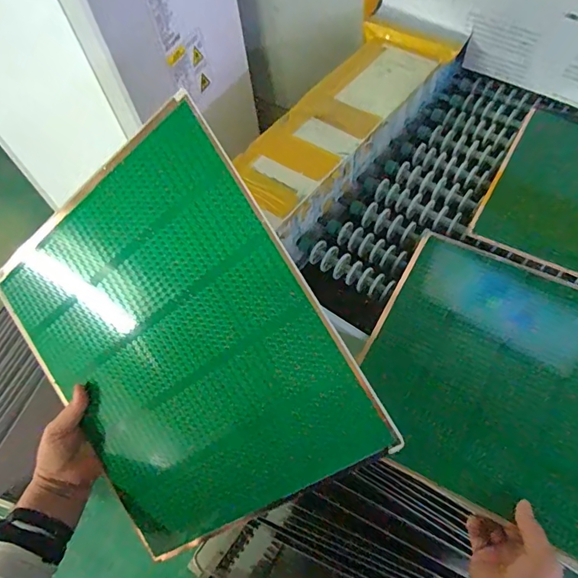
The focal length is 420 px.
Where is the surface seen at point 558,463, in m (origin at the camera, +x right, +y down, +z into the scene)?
(0.345, 0.223, 0.503)

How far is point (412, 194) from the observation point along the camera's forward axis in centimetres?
70.8

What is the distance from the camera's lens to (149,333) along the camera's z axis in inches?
18.15

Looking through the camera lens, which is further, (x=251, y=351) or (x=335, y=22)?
(x=335, y=22)

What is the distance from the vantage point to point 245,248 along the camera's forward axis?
1.374 feet

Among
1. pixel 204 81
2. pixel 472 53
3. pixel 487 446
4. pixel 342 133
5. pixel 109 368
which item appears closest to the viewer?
pixel 109 368

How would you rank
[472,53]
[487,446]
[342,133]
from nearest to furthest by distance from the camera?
[487,446], [342,133], [472,53]

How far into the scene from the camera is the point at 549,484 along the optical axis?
499mm

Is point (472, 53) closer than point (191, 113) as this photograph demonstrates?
No

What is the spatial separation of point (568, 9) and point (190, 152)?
2.095 feet

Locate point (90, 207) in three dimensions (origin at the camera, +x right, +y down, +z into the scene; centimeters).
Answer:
(-21.4, -8.5, 47.4)

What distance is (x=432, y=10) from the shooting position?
790mm

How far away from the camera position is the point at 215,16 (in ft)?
2.873

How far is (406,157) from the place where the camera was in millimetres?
757

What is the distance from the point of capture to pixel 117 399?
484 mm

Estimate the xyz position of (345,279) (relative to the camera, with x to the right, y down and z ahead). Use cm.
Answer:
(8.7, -1.2, 64.2)

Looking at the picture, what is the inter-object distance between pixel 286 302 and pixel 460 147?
0.527 meters

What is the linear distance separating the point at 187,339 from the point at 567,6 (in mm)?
746

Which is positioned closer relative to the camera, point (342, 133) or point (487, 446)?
point (487, 446)

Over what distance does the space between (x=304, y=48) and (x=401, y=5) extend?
24.5 cm

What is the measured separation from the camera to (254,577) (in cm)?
82.7

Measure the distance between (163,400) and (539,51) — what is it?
80.1 centimetres

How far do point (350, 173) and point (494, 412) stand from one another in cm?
43.7
